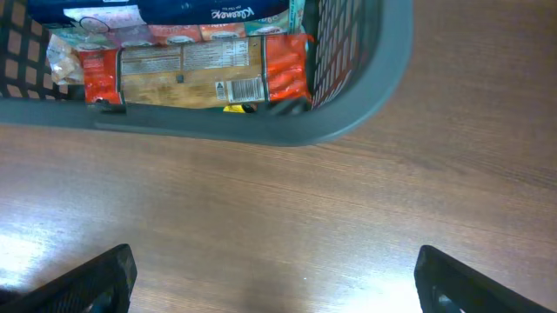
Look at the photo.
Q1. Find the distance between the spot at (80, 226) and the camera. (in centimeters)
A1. 44.2 centimeters

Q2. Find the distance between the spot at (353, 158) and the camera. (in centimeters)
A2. 42.5 centimeters

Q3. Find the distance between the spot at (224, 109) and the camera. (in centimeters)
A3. 36.6 centimeters

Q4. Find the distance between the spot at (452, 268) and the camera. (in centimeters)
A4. 7.6 centimeters

